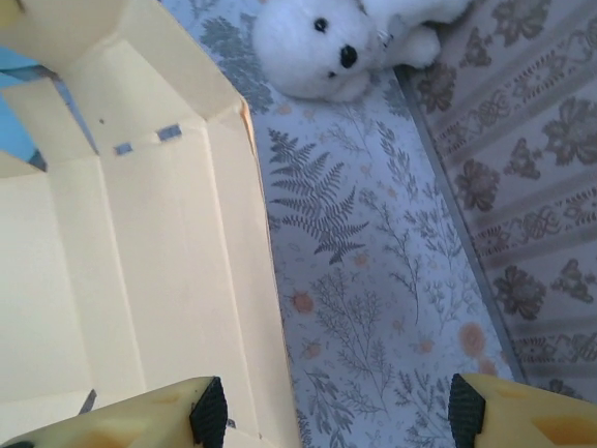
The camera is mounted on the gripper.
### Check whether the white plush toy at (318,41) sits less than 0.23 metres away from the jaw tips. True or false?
False.

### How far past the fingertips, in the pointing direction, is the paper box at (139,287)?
0.127 metres.

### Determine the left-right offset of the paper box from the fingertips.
I'd say 0.111 metres to the left.

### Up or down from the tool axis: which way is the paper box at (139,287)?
Shift down.

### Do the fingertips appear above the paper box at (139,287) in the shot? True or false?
False.

